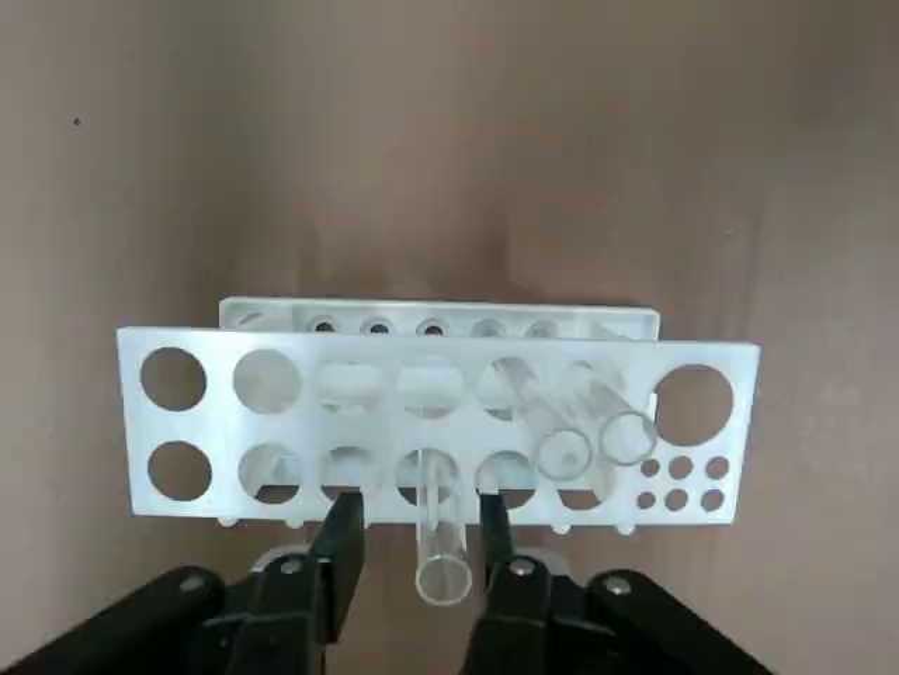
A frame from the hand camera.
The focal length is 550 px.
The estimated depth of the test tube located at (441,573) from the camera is 0.143m.
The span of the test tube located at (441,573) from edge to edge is 0.014m.
